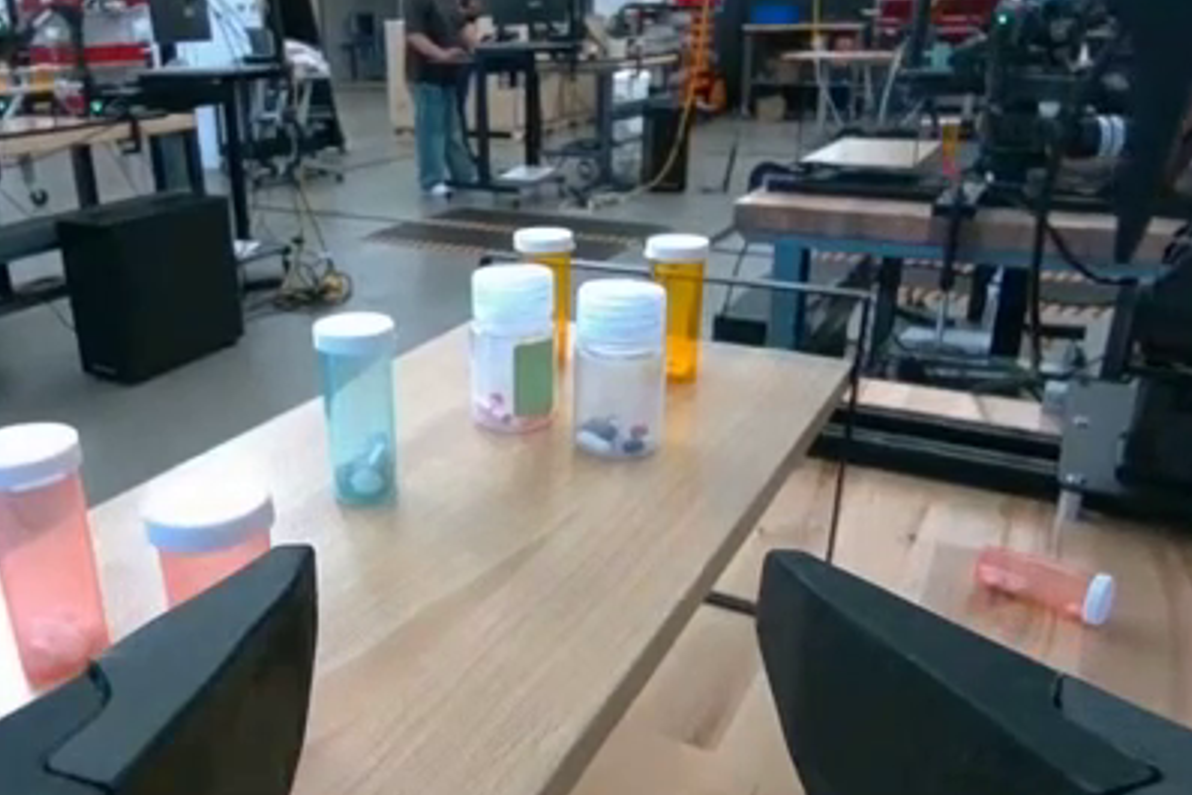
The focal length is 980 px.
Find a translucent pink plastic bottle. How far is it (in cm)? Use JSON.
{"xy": [205, 511], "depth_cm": 21.0}
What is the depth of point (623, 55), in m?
5.146
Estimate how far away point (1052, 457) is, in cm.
65.0
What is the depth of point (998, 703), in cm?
7.0
